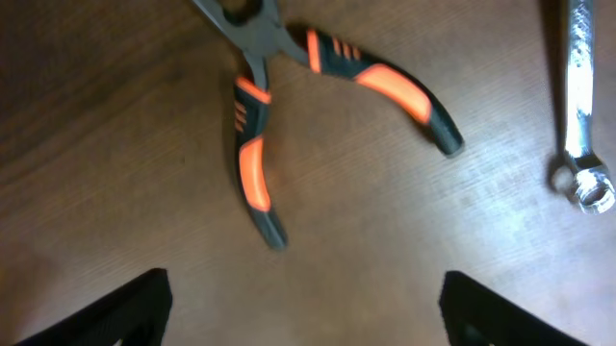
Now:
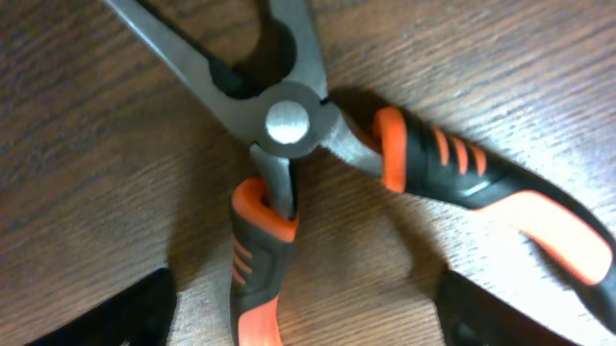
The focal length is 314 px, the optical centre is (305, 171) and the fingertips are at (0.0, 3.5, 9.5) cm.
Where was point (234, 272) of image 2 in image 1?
[238, 126]
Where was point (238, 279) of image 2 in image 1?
[238, 128]
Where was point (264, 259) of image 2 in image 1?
[252, 114]
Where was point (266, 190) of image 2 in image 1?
[252, 77]
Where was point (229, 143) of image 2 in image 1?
[233, 55]
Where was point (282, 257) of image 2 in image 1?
[262, 112]
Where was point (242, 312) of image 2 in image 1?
[241, 145]
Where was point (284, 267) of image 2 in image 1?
[263, 121]
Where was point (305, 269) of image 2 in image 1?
[280, 138]
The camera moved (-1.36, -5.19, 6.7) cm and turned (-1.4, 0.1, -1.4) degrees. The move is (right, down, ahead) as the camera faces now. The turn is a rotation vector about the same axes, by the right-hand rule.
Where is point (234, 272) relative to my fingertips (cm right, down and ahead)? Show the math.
In image 1: (238, 126)
Lens distortion: small
Corrected for the turn = (238, 126) rotated by (1.4, -0.1, 1.4) degrees = (238, 116)
Parallax in y = 116 - 272 = -156 px
Pixels from centre = 116 - 171 = -55 px
Depth = (focal length * move down - pixels from centre * move ahead) / parallax = (314 * (-5.19) - (-55) * 6.7) / (-156) = (-1629.66 - (-368.5)) / (-156) = -1261.16 / (-156) = 8.1 cm
Right of the camera = (x - centre x) * depth / focal length = (234 - 305) * 8.1 / 314 = -1.8 cm
Down from the camera = (y - centre y) * depth / focal length = (272 - 171) * 8.1 / 314 = 2.6 cm
Offset = (right, down, depth) - fingertips = (-1.8, 2.6, 8.1) - (0.0, 3.5, 9.5) = (-1.8, -0.9, -1.4) cm
Between the fingers? maybe
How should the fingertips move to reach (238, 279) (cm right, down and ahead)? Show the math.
In image 1: (238, 128)
Lens distortion: small
Corrected for the turn = (238, 128) rotated by (1.4, -0.1, 1.4) degrees = (238, 118)
Parallax in y = 118 - 279 = -161 px
Pixels from centre = 118 - 171 = -53 px
Depth = (focal length * move down - pixels from centre * move ahead) / parallax = (314 * (-5.19) - (-53) * 6.7) / (-161) = (-1629.66 - (-355.1)) / (-161) = -1274.56 / (-161) = 7.9 cm
Right of the camera = (x - centre x) * depth / focal length = (238 - 305) * 7.9 / 314 = -1.7 cm
Down from the camera = (y - centre y) * depth / focal length = (279 - 171) * 7.9 / 314 = 2.7 cm
Offset = (right, down, depth) - fingertips = (-1.7, 2.7, 7.9) - (0.0, 3.5, 9.5) = (-1.7, -0.8, -1.6) cm
Between the fingers? maybe
